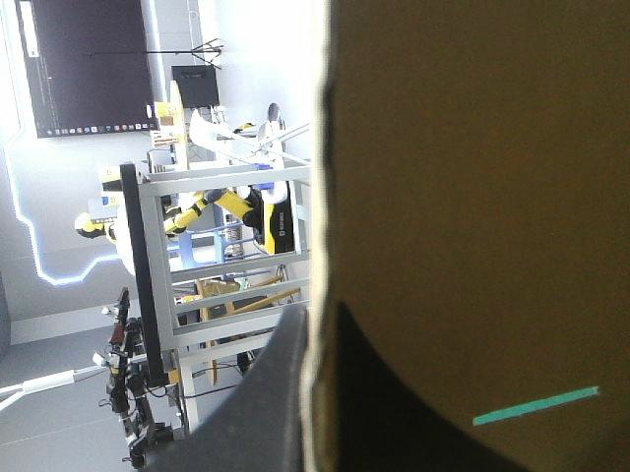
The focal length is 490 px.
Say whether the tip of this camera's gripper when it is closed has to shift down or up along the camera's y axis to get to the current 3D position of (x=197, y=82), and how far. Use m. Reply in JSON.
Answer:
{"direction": "up", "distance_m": 1.203}

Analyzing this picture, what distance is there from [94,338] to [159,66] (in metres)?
2.59

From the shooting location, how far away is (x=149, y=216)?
154.9cm

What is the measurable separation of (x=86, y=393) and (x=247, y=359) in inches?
77.84

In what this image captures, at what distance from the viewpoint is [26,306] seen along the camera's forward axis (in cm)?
461.6

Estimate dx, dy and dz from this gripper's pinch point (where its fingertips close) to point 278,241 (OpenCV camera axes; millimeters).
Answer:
(-206, 154, 2895)

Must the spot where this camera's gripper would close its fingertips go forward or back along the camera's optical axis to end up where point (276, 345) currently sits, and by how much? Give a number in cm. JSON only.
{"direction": "back", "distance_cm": 2.5}

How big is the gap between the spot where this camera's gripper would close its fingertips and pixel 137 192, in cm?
149.7

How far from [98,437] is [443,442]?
11.815 ft

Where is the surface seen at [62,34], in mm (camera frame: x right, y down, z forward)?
(-2231, -1592, 4419)

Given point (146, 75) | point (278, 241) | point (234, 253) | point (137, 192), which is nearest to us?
point (137, 192)

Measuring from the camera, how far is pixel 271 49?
2.85 meters

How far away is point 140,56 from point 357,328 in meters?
5.03

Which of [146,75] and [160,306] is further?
[146,75]

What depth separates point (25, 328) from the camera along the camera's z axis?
4.49 meters

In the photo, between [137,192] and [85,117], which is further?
[85,117]

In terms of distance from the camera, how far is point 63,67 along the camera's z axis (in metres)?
4.47

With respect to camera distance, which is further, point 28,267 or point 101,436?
point 28,267

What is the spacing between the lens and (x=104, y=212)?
262.4 cm

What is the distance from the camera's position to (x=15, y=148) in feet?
14.56

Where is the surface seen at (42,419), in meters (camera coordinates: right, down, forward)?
(-1.799, 1.398, 3.300)

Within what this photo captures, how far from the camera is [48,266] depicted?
4630mm

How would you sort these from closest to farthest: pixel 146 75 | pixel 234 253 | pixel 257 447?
1. pixel 257 447
2. pixel 234 253
3. pixel 146 75

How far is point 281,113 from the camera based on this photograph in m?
2.83

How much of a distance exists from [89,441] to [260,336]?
1882 millimetres

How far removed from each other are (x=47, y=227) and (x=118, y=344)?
3.09 metres

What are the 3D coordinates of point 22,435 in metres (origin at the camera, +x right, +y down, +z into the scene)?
(-1.870, 1.451, 3.180)
